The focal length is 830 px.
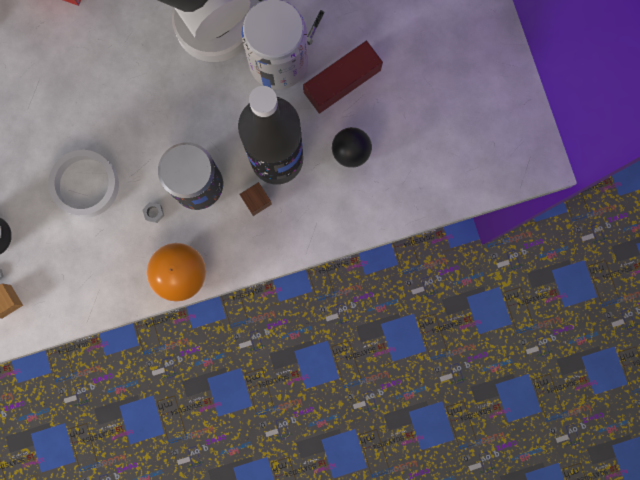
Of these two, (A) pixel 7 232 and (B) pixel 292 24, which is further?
(A) pixel 7 232

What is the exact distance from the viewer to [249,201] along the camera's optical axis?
1153 millimetres

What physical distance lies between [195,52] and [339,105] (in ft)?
0.716

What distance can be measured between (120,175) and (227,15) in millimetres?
280

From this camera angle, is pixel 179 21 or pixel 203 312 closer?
pixel 179 21

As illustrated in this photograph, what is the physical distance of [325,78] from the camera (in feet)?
3.816

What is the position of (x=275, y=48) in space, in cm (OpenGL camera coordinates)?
(-5.7, 24.7, -107.0)

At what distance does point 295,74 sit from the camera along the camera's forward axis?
1158 mm

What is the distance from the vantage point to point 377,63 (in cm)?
116.6

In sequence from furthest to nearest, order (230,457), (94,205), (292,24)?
(230,457)
(94,205)
(292,24)

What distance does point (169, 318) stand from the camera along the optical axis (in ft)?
6.166

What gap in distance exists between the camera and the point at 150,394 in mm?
1860

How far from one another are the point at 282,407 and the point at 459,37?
973mm

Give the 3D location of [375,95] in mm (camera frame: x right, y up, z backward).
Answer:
(80, 209, -1204)

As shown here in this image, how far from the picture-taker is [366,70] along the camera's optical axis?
116.5cm

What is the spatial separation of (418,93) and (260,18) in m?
0.266

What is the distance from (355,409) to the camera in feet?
6.092

